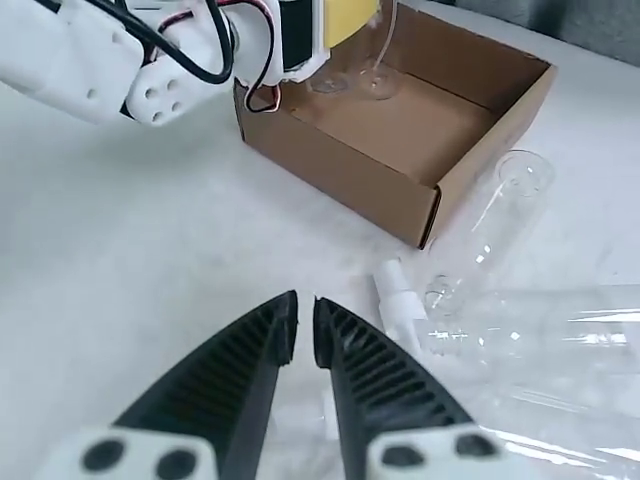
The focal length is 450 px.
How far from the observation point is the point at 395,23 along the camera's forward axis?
348 millimetres

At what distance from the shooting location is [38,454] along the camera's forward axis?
0.202m

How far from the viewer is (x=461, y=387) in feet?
0.730

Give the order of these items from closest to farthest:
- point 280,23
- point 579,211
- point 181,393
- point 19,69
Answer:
point 181,393 → point 19,69 → point 280,23 → point 579,211

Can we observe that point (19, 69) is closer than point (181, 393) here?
No

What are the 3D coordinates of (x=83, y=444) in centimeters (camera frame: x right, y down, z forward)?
(-3.9, 3.3, 7.2)

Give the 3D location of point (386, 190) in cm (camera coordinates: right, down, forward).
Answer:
(3.2, -2.8, 25.2)

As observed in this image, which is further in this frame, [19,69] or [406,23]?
[406,23]

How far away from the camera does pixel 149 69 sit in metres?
0.185

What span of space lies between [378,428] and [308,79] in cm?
30.4

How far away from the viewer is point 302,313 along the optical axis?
0.810ft

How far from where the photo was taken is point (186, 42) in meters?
0.195

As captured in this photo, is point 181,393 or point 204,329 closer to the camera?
point 181,393

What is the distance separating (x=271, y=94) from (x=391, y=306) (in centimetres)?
14.7

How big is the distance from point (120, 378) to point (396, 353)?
17.1cm

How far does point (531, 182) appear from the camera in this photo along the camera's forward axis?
1.008 ft

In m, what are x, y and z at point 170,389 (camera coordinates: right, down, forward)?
(-0.032, 0.030, 0.091)

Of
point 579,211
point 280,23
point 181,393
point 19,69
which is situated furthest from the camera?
point 579,211

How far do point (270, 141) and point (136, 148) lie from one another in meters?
0.104

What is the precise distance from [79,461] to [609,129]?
0.389m

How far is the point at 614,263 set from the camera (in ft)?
0.882

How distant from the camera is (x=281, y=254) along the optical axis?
271 mm

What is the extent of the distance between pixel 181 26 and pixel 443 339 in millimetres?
194
